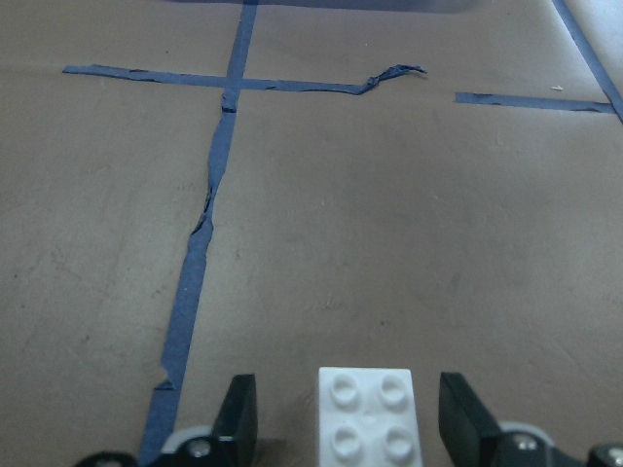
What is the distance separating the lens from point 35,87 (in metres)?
0.262

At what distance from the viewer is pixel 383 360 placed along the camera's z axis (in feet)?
0.587

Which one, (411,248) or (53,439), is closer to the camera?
(53,439)

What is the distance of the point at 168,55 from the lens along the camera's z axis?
287 mm

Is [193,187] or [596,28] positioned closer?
[193,187]

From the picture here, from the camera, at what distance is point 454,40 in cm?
31.7

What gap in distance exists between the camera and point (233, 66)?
284mm

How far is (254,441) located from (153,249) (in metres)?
0.113

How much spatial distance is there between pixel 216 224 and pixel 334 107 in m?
0.106

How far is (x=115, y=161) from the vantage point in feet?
0.762

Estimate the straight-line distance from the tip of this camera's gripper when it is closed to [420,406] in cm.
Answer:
2.9

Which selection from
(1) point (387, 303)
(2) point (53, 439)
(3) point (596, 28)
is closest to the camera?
(2) point (53, 439)

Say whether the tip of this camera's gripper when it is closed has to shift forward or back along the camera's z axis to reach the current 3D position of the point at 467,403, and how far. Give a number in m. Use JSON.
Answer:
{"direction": "back", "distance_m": 0.033}

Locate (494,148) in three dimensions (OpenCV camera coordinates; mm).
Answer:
(102, -48, 254)

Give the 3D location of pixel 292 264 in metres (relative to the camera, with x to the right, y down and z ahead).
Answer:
(-0.009, 0.014, 0.202)

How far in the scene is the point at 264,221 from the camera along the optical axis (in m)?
0.215

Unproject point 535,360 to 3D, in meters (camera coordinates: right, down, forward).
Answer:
(0.090, 0.051, 0.183)

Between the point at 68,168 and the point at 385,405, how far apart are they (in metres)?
0.189

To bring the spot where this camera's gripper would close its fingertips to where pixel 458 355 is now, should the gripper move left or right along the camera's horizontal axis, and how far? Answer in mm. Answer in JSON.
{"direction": "right", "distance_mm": 46}

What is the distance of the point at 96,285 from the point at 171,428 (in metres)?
0.070

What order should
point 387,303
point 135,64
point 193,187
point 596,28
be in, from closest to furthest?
1. point 387,303
2. point 193,187
3. point 135,64
4. point 596,28

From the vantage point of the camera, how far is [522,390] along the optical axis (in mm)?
175

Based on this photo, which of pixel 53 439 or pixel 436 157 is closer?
pixel 53 439

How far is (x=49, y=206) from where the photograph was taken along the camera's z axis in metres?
0.213

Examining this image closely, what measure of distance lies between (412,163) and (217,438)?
0.177 meters

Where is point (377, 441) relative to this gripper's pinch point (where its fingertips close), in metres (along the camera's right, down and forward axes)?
(0.008, 0.007, -0.019)

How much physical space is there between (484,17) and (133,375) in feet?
1.106
